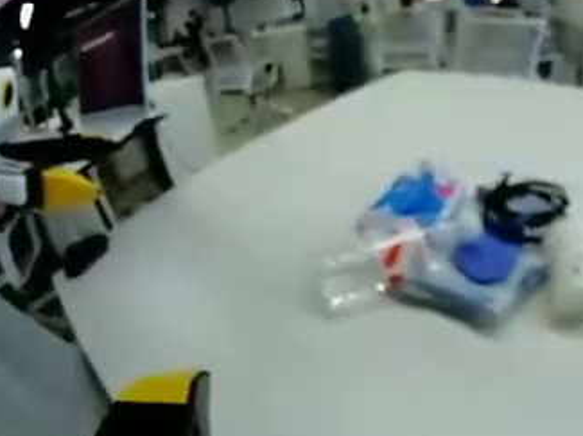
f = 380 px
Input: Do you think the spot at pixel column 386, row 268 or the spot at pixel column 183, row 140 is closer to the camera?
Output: the spot at pixel column 386, row 268
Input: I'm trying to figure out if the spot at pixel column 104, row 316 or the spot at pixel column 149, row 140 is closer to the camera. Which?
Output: the spot at pixel column 104, row 316
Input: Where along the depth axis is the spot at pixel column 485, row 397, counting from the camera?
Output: 24.2 centimetres
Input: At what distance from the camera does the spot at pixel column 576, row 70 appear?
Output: 191.9 centimetres
